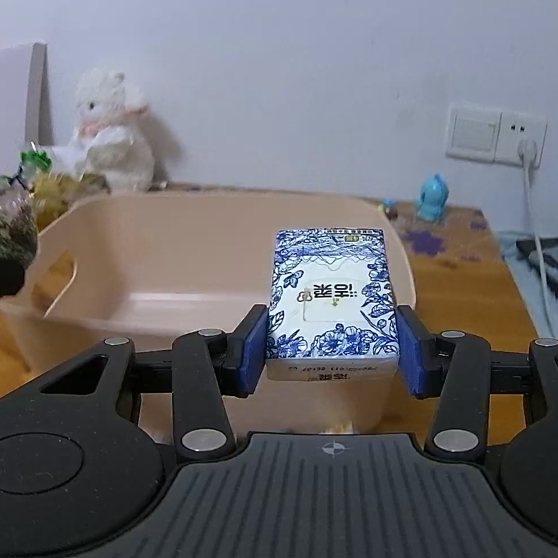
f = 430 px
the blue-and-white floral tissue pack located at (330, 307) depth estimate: 13.5 centimeters
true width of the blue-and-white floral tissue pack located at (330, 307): 4.1 centimeters
